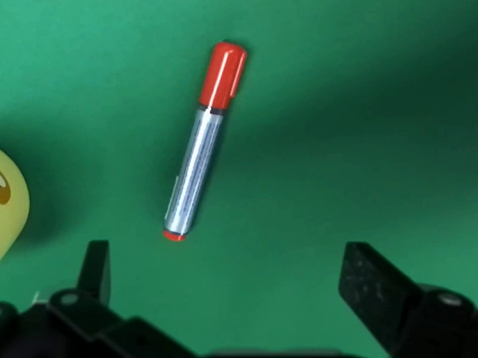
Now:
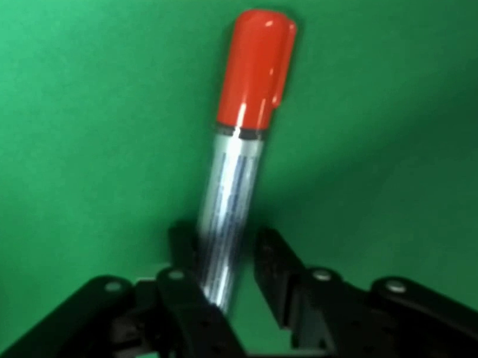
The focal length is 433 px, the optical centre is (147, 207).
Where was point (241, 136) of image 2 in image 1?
[211, 112]
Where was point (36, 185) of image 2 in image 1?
[91, 131]
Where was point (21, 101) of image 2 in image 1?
[87, 80]
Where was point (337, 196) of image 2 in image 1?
[267, 152]
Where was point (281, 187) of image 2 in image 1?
[234, 144]
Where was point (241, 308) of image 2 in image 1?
[206, 216]
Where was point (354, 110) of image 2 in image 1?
[279, 102]
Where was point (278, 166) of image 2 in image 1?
[233, 131]
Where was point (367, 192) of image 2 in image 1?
[284, 151]
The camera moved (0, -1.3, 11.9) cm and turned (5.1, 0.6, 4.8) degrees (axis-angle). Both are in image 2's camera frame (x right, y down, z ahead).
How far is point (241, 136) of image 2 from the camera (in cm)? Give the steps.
Match in image 1: (211, 112)
Lens distortion: small
With the camera's turn undone = (211, 112) rotated by (-5.1, -0.6, -4.8) degrees = (199, 147)
Parallax in x = 199 - 241 = -42 px
Pixels from centre = 199 - 147 = 52 px
Depth = (focal length * move right - pixels from centre * move ahead) / parallax = (433 * 0 - 52 * 11.9) / (-42) = (0 - 618.8) / (-42) = -618.8 / (-42) = 14.7 cm
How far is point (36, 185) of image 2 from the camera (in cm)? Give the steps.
Match in image 1: (91, 131)
Lens distortion: small
With the camera's turn undone = (91, 131) rotated by (-5.1, -0.6, -4.8) degrees = (83, 175)
Parallax in x = 83 - 36 = 47 px
Pixels from centre = 83 - 147 = -64 px
Depth = (focal length * move right - pixels from centre * move ahead) / parallax = (433 * 0 - (-64) * 11.9) / 47 = (0 - (-761.6)) / 47 = 761.6 / 47 = 16.2 cm
